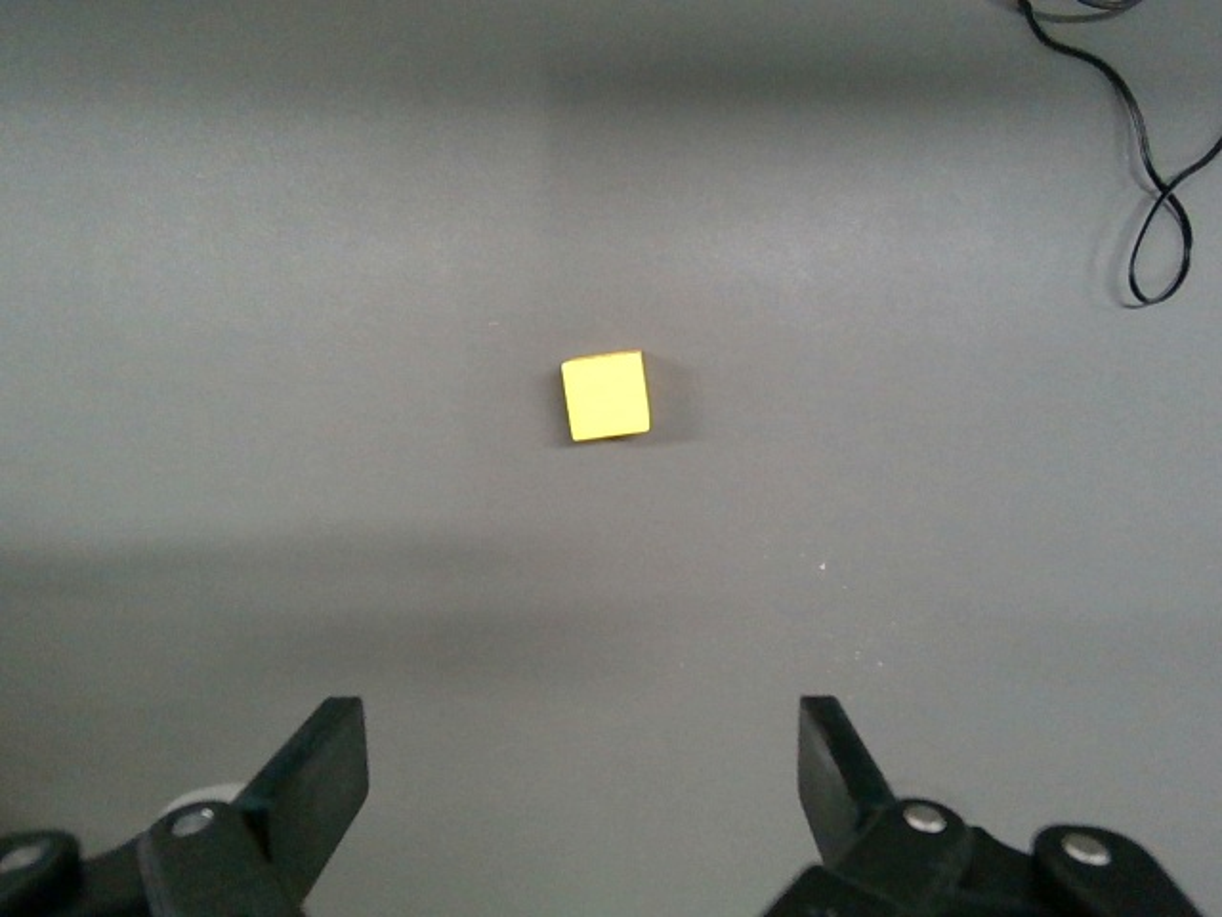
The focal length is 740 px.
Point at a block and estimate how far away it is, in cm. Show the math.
Pixel: (604, 383)
Endpoints: (600, 354), (611, 435)
Size in pixels = √((611 − 600)² + (435 − 354)²) = 82 px
Actual size ≈ 5.1 cm
Depth = focal length × actual size ÷ size in pixels = 740 × 5.1 ÷ 82 = 46.0 cm
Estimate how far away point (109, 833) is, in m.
0.58
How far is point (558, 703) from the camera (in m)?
0.55
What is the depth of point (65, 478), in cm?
53.2
